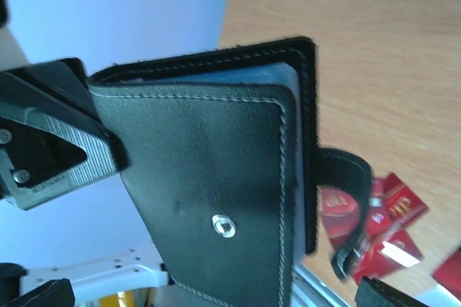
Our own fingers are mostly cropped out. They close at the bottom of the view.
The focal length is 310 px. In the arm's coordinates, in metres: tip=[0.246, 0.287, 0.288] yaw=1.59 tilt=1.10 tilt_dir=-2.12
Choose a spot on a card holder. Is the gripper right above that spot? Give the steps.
Card holder: at (220, 153)
Going straight down, the gripper lands: right of the image
Gap right in the image ≈ 0.000 m
Gap up in the image ≈ 0.044 m
Image right, in the arm's axes = (cos(yaw), sin(yaw)) = (cos(1.59), sin(1.59)) = (-0.019, 1.000)
Image up, in the arm's axes = (-sin(yaw), cos(yaw)) = (-1.000, -0.019)
Move = gap right × image right + gap up × image up = 0.000 × (-0.019, 1.000) + 0.044 × (-1.000, -0.019) = (-0.044, -0.001) m
Goal = tip + move = (0.246, 0.287) + (-0.044, -0.001) = (0.202, 0.286) m
Distance to move = √((-0.044)² + (-0.001)²) = 0.044 m
Lined up (within 0.02 m)? 0.044 ≥ 0.02, so no
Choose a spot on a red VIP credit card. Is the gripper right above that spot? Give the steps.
Red VIP credit card: at (451, 274)
Going straight down, the gripper lands: right of the image
Gap right in the image ≈ -0.050 m
Gap up in the image ≈ -0.039 m
Image right, in the arm's axes = (cos(yaw), sin(yaw)) = (cos(1.59), sin(1.59)) = (-0.019, 1.000)
Image up, in the arm's axes = (-sin(yaw), cos(yaw)) = (-1.000, -0.019)
Move = gap right × image right + gap up × image up = -0.050 × (-0.019, 1.000) + (-0.039) × (-1.000, -0.019) = (0.040, -0.049) m
Goal = tip + move = (0.246, 0.287) + (0.040, -0.049) = (0.286, 0.238) m
Distance to move = √(0.040² + (-0.049)²) = 0.063 m
Lined up (within 0.02 m)? 0.063 ≥ 0.02, so no
